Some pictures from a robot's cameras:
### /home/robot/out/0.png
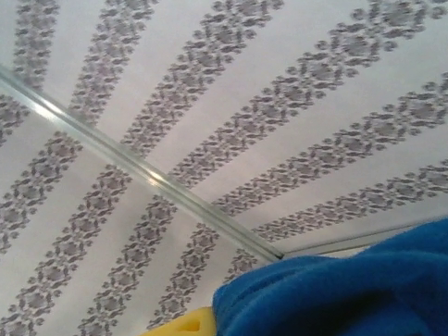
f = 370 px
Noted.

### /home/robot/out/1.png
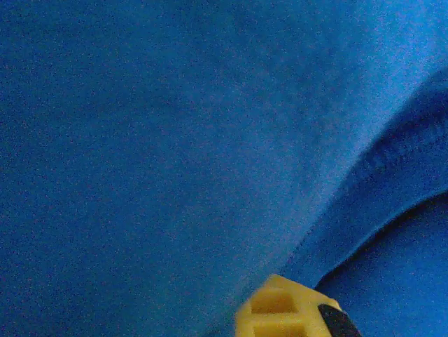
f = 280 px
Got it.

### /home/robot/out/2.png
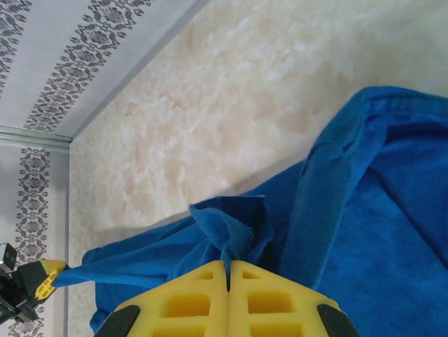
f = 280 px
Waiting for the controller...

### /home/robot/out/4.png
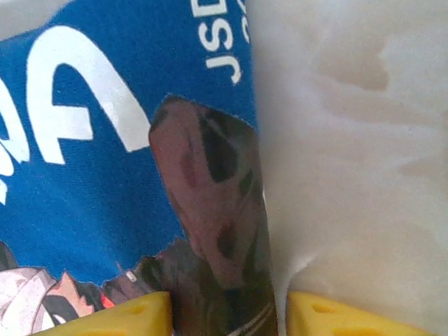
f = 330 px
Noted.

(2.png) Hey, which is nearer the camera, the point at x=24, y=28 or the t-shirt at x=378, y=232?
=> The t-shirt at x=378, y=232
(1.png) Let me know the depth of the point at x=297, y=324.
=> 5.8 cm
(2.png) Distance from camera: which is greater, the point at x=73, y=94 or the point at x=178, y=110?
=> The point at x=73, y=94
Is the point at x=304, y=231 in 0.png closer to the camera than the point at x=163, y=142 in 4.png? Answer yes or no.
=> No
